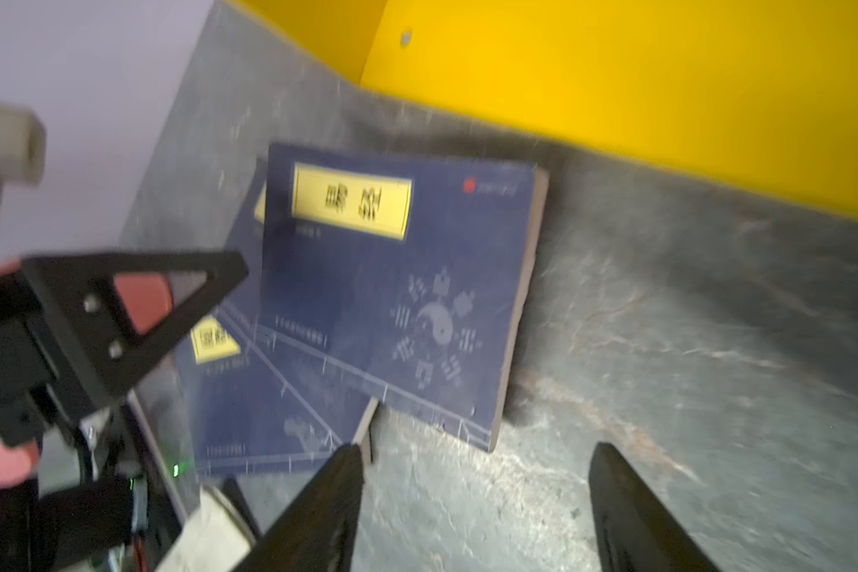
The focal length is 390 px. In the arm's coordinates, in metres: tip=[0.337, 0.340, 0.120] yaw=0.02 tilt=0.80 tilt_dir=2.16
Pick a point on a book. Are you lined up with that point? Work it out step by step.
Book: pixel (402, 240)
Where the gripper would land if lowered vertically: (580, 392)
Offset right in the image ≈ -0.091 m
Offset up in the image ≈ 0.077 m
Image right, in the arm's axes = (cos(yaw), sin(yaw)) = (cos(0.02), sin(0.02)) = (1.000, 0.020)
Image up, in the arm's axes = (-sin(yaw), cos(yaw)) = (-0.020, 1.000)
Move = offset right × image right + offset up × image up = -0.091 × (1.000, 0.020) + 0.077 × (-0.020, 1.000) = (-0.093, 0.075) m
New position = tip + move = (0.337, 0.340) + (-0.093, 0.075) = (0.244, 0.415) m
Distance to move = √((-0.093)² + 0.075²) = 0.119 m
Lined up (within 0.02 m)? 0.119 ≥ 0.02, so no
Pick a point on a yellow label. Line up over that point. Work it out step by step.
Yellow label: pixel (360, 203)
Where the gripper would land if lowered vertically: (580, 392)
Offset right in the image ≈ -0.123 m
Offset up in the image ≈ 0.101 m
Image right, in the arm's axes = (cos(yaw), sin(yaw)) = (cos(0.02), sin(0.02)) = (1.000, 0.020)
Image up, in the arm's axes = (-sin(yaw), cos(yaw)) = (-0.020, 1.000)
Move = offset right × image right + offset up × image up = -0.123 × (1.000, 0.020) + 0.101 × (-0.020, 1.000) = (-0.125, 0.099) m
New position = tip + move = (0.337, 0.340) + (-0.125, 0.099) = (0.212, 0.439) m
Distance to move = √((-0.125)² + 0.099²) = 0.159 m
Lined up before the move (within 0.02 m)? 0.159 ≥ 0.02, so no
